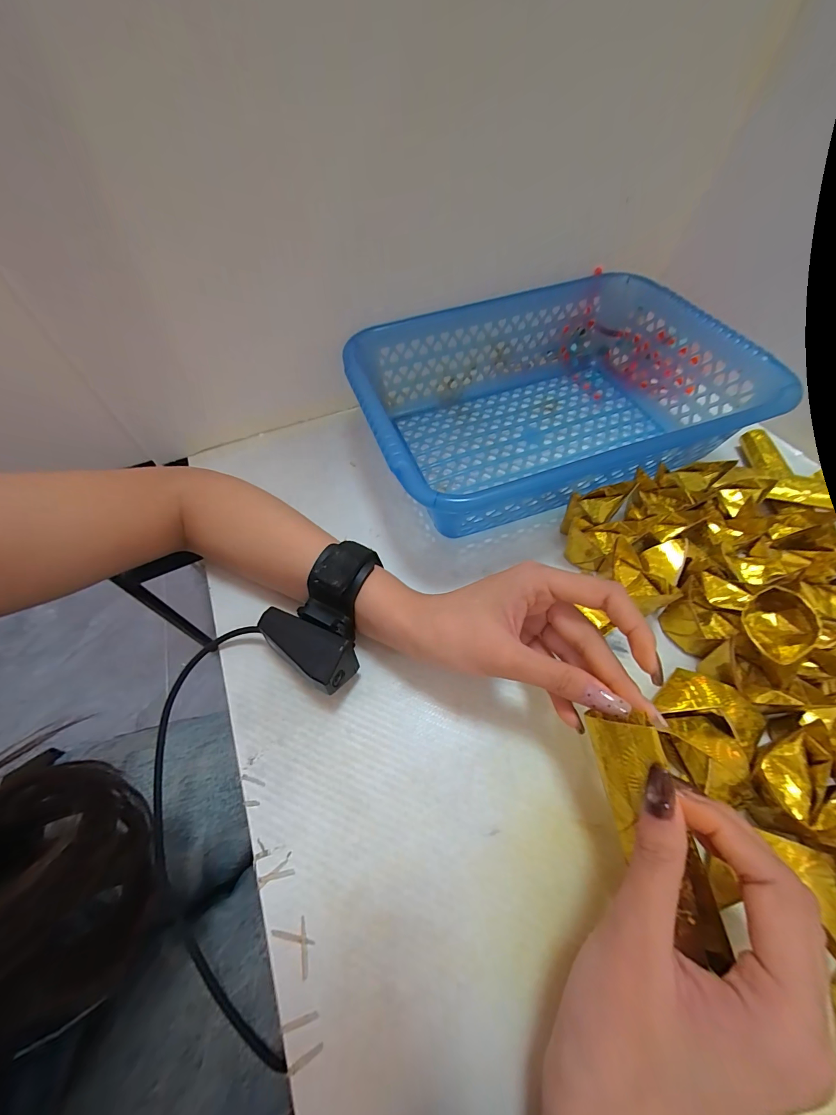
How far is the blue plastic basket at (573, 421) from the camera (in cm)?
35.7
